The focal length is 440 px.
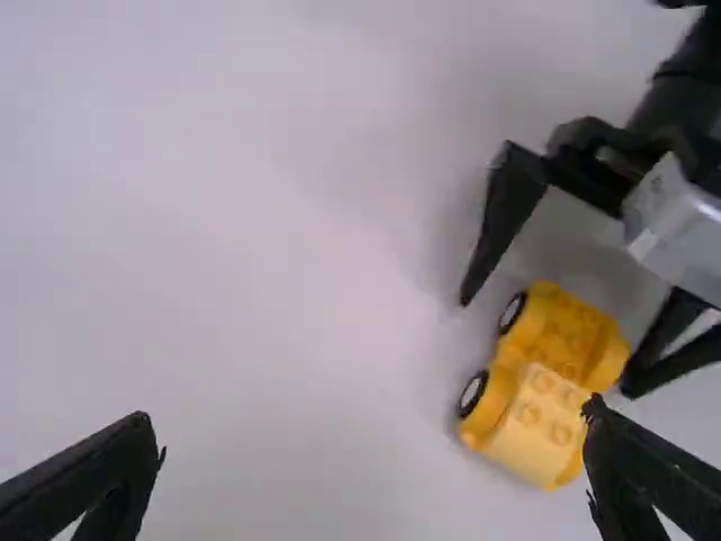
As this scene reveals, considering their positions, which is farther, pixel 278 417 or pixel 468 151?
pixel 468 151

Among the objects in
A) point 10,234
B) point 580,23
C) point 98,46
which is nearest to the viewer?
point 10,234

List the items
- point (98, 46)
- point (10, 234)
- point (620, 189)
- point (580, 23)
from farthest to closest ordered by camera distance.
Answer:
point (580, 23)
point (98, 46)
point (10, 234)
point (620, 189)

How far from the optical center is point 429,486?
22.1 cm

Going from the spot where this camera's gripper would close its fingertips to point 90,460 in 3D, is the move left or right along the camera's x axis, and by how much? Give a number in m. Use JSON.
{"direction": "left", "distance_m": 0.047}

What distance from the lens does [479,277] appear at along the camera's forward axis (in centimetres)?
21.6

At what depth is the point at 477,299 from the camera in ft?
0.822

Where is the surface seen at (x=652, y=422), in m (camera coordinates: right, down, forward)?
(0.156, 0.081, 0.240)

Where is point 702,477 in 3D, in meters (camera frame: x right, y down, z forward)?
(0.049, 0.030, 0.064)

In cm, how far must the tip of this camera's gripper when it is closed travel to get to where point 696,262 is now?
11.5

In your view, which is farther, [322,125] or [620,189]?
[322,125]

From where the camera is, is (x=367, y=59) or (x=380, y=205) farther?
(x=367, y=59)

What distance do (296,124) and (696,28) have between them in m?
0.204

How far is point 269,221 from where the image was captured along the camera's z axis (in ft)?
0.829

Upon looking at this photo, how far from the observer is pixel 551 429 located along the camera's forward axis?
196 mm

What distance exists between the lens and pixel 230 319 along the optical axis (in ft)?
0.773

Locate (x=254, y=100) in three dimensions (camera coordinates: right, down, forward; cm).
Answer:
(-7.3, -10.9, 27.4)

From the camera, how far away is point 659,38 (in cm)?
31.6

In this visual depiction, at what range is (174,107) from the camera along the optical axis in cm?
26.9

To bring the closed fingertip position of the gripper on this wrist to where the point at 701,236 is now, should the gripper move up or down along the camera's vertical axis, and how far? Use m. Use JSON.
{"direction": "up", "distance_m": 0.046}

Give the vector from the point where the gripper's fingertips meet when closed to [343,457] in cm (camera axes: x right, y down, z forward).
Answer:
(-1.4, 5.8, 12.7)

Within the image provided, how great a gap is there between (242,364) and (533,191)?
0.165m

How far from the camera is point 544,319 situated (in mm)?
223

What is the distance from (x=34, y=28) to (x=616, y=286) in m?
0.395

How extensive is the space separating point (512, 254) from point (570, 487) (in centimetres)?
12.9

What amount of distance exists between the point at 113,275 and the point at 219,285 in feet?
0.188

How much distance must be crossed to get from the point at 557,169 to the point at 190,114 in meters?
0.214
